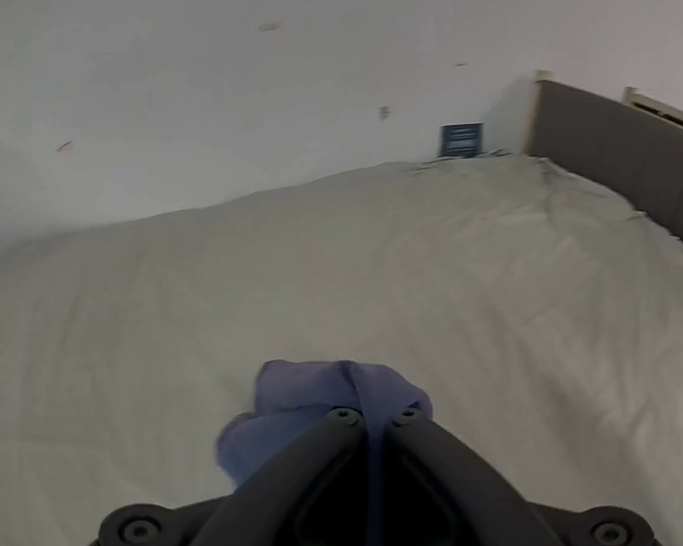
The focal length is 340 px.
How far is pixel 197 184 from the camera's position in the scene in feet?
3.087

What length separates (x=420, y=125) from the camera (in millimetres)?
1038

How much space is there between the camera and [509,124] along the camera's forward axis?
1.129 m

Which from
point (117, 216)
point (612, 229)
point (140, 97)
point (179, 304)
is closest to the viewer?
point (179, 304)

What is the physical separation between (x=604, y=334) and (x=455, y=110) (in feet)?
2.920

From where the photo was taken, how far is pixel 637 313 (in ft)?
1.572

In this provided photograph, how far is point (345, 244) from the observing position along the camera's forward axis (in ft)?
2.364

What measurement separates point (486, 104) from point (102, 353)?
4.354 ft

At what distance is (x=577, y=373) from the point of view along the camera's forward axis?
1.389ft

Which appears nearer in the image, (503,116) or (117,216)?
(117,216)

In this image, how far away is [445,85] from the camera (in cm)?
96.9

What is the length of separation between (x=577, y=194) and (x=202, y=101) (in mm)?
1103

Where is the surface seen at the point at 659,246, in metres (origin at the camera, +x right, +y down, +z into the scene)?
(0.778, -0.047, 0.585)

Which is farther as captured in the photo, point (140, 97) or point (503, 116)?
point (503, 116)

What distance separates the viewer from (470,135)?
43.74 inches

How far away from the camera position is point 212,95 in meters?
0.805

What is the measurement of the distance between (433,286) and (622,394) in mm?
379

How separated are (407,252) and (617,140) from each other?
29.35 inches

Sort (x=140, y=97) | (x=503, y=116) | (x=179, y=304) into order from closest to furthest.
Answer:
(x=179, y=304) → (x=140, y=97) → (x=503, y=116)

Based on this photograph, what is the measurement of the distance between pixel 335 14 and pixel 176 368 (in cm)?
92.9

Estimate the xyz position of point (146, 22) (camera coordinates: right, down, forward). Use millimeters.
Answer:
(-529, -624, 624)

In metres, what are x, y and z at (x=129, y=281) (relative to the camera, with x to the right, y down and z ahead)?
(-0.466, 0.026, 0.660)

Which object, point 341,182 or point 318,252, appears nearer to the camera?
point 318,252
